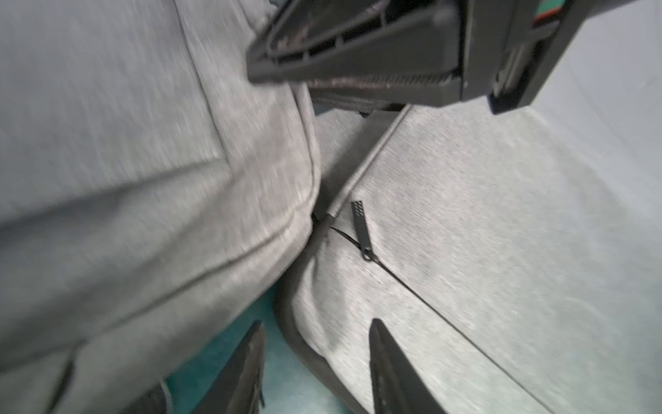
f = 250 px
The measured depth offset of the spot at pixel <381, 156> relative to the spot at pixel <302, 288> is 3.3 cm.
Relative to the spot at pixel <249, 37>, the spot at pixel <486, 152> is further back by 10.0 cm.
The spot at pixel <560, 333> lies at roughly 17.9 cm from the camera.
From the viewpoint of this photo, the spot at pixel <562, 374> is 17.0 cm away.
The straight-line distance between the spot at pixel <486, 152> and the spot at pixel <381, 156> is 10.0 cm.
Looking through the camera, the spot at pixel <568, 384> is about 17.0 cm away.
